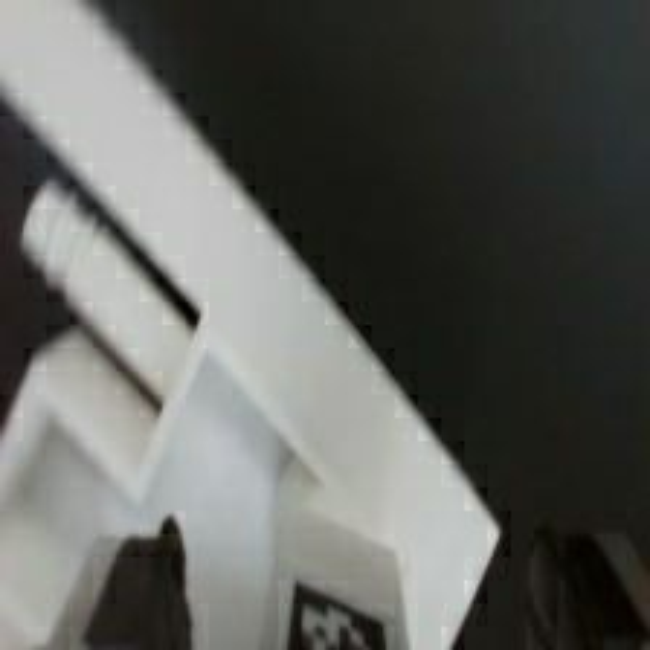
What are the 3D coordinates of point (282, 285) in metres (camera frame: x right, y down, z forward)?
(-0.013, -0.005, 0.126)

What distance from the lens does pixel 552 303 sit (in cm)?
16.3

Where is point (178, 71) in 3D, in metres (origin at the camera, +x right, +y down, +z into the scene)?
(-0.047, -0.043, 0.143)

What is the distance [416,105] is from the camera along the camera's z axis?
15.2 cm

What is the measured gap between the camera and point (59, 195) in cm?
13.1

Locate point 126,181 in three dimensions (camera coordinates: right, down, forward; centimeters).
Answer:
(-5.3, -2.0, 12.0)

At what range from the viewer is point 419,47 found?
15.0cm

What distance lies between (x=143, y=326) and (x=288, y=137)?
5.5cm

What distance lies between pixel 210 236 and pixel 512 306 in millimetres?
104

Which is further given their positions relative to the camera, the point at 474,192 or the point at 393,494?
the point at 474,192

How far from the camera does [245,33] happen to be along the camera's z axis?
0.471 ft

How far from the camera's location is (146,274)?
141 mm

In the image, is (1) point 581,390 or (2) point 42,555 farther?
(1) point 581,390

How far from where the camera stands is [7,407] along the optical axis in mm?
145

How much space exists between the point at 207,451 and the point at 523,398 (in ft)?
0.367

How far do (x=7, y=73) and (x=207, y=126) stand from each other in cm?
5.2

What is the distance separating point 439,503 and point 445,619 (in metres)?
0.021

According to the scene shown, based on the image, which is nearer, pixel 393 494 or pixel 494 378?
pixel 393 494

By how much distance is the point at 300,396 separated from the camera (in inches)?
5.11

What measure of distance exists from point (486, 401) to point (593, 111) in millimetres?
67

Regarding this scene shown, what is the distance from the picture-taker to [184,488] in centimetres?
15.5
